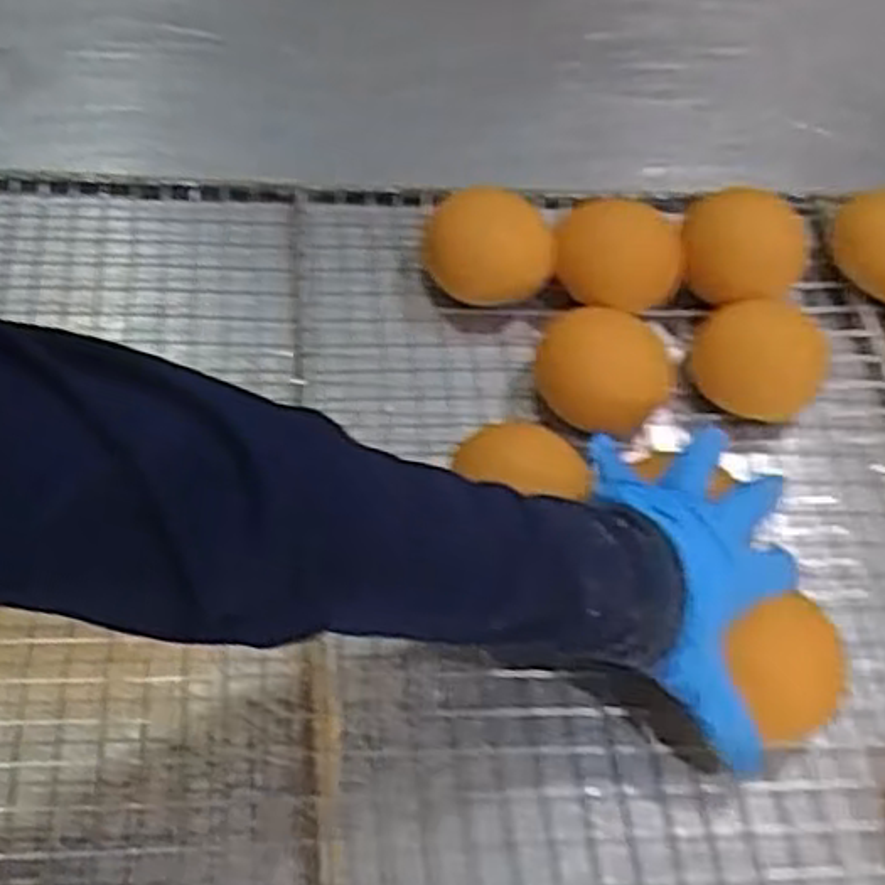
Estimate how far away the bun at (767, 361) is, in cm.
66.5
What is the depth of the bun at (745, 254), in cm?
69.8
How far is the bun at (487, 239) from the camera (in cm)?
68.7
